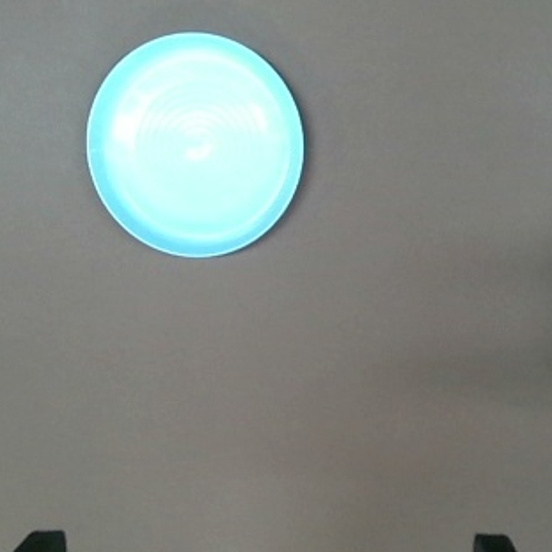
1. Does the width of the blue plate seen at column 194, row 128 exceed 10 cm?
Yes
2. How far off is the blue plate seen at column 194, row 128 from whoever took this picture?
About 58.3 cm
